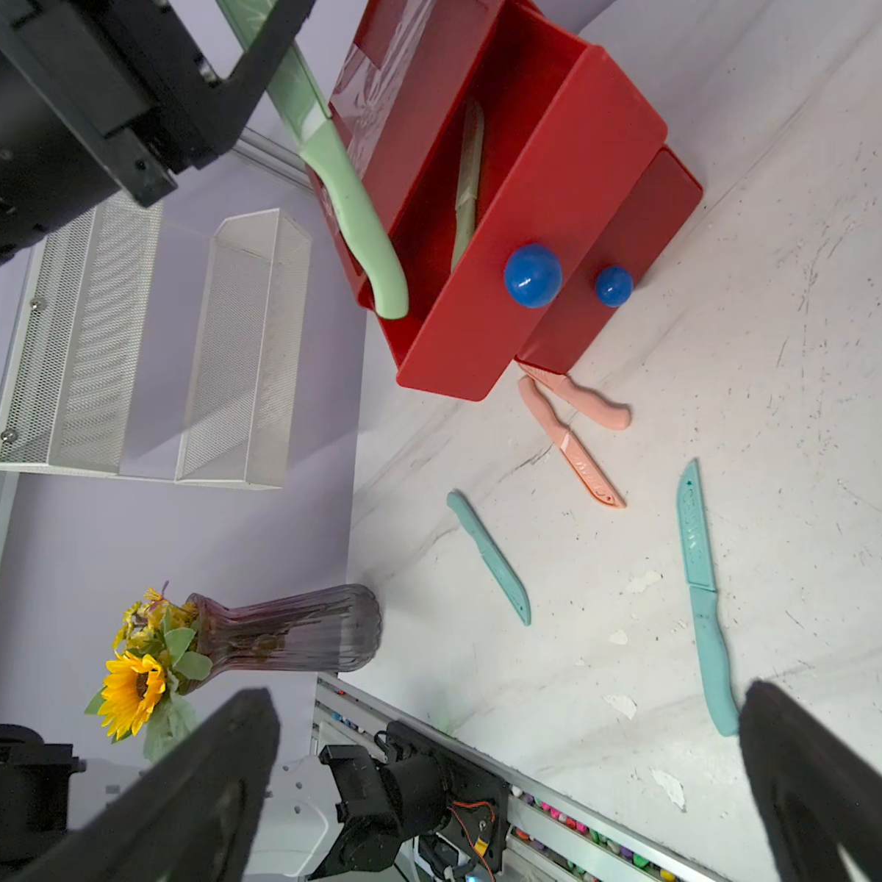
Aligning the fingers with the open top drawer at 566,175, as seen in the wrist camera, takes a vertical move of 0.08 meters up.
Seen from the wrist camera, the wrong blue knob at 614,287 is offset from the fingertips by 0.09 meters right.
Centering the tool tip on the open top drawer at 566,175 calls for a sideways translation of 0.03 meters right.
The open top drawer at 566,175 has a depth from the camera of 0.25 meters.
